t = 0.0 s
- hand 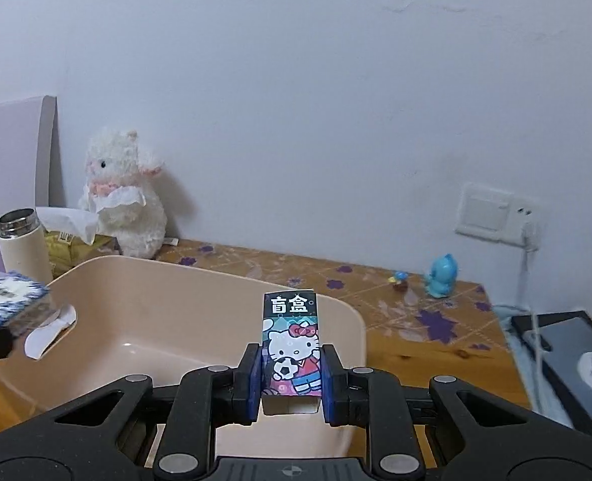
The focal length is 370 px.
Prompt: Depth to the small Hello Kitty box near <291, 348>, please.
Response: 5 inches

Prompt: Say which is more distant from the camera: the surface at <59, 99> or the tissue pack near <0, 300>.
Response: the surface at <59, 99>

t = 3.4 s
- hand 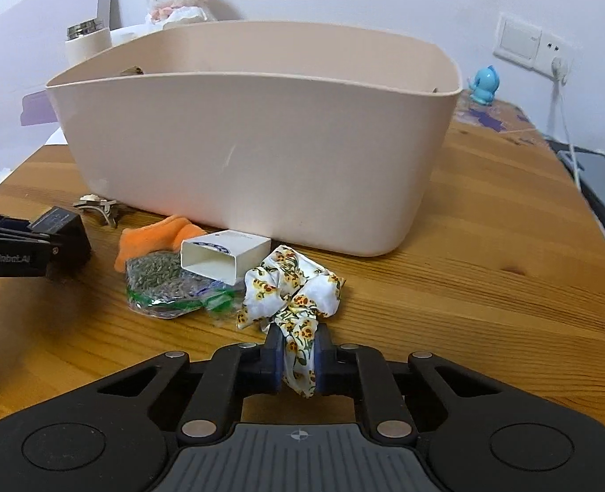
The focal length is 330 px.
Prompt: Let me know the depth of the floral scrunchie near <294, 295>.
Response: 6 inches

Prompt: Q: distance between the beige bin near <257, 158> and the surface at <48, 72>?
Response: 32 inches

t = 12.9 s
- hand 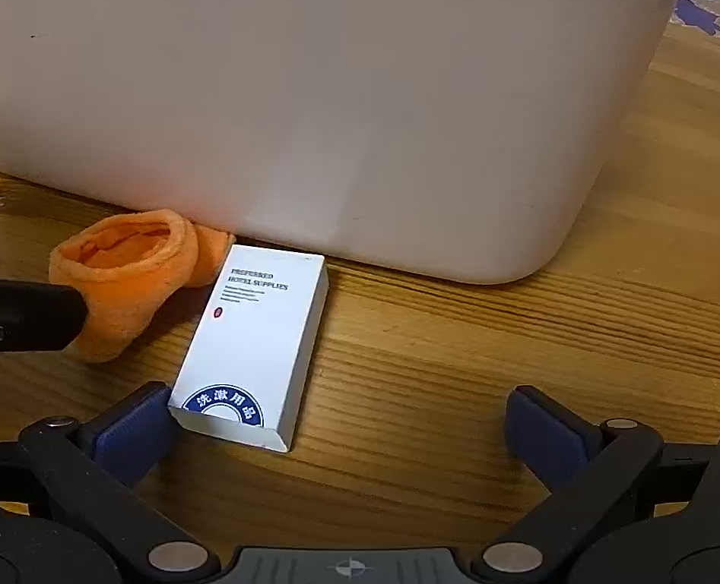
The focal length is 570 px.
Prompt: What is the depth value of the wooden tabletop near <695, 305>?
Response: 7 inches

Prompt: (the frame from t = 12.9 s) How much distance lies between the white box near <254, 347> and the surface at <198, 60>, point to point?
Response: 3 inches

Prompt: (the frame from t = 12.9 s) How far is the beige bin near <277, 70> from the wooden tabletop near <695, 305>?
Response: 7 inches

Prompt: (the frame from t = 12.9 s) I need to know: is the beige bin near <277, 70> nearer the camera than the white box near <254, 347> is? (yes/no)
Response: yes

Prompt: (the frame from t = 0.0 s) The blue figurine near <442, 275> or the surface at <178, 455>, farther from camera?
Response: the blue figurine near <442, 275>

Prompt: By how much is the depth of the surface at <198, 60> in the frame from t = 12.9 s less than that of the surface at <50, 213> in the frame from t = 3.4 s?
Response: 3 inches

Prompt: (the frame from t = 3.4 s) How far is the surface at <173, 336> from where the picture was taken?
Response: 7 inches

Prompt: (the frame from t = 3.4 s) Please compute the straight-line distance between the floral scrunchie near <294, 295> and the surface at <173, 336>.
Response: 3 inches

